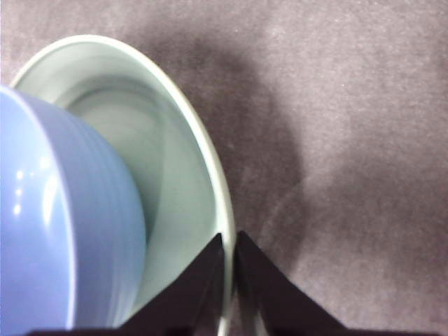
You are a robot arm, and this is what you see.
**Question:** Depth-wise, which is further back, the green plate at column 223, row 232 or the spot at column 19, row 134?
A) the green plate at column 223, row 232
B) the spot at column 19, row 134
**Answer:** B)

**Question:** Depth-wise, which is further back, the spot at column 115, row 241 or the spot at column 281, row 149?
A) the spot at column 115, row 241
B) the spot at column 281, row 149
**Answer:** B)

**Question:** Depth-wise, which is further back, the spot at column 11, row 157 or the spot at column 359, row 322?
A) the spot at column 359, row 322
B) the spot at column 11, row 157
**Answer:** B)

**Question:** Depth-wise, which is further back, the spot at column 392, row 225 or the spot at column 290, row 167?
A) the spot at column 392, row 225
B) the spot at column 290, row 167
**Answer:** B)

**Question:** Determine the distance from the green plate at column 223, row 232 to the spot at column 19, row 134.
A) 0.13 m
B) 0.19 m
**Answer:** A)

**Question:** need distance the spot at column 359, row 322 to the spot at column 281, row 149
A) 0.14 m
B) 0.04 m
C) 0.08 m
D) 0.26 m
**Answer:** C)

